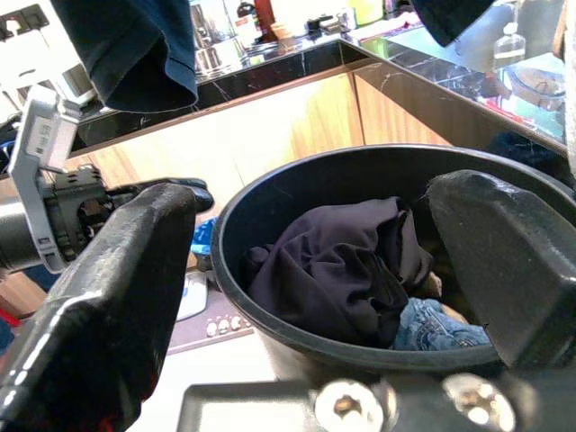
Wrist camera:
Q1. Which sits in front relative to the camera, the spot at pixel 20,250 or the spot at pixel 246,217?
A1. spot at pixel 20,250

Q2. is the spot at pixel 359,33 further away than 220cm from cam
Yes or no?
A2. No

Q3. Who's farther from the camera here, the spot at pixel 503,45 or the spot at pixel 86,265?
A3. spot at pixel 503,45

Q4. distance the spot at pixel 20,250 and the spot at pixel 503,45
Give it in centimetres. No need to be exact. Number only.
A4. 85

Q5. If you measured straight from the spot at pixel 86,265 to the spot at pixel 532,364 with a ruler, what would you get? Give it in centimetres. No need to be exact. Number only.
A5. 8

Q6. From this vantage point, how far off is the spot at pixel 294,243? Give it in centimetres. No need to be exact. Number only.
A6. 37

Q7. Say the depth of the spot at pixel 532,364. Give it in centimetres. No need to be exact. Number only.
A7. 7

